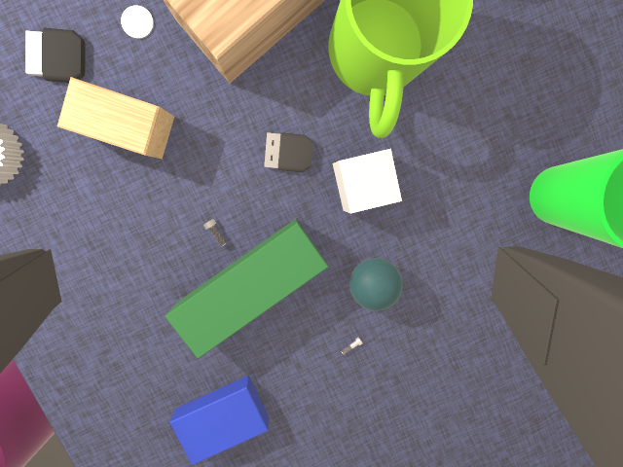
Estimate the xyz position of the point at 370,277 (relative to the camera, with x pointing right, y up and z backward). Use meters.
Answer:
(0.042, -0.032, -0.320)

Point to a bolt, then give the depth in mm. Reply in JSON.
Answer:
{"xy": [214, 232], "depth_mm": 339}

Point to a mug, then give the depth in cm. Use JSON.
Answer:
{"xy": [394, 38], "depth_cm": 33.5}

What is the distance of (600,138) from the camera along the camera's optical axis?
35.8 cm

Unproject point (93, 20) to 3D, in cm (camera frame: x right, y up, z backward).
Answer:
(-15.8, 15.5, -32.4)

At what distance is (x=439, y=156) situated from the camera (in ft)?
1.151

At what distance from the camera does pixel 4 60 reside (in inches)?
12.71

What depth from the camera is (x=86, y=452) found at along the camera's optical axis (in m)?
0.358

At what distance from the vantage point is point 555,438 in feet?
1.259

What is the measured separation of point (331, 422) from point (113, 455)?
0.178 metres

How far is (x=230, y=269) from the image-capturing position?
31.1 centimetres

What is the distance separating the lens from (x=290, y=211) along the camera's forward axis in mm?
348

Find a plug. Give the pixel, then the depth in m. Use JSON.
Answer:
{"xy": [288, 152], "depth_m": 0.333}

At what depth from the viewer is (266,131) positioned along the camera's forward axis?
1.116ft

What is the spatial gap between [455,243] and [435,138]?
0.085 m

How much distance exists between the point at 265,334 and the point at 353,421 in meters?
0.105

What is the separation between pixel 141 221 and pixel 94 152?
2.41 inches

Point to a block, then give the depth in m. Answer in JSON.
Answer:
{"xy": [246, 289], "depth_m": 0.311}

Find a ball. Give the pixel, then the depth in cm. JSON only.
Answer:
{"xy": [376, 284], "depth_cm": 31.8}

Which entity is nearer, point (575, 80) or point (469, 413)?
point (575, 80)

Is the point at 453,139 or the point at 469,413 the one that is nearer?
the point at 453,139

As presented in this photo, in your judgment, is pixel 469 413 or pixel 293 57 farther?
pixel 469 413
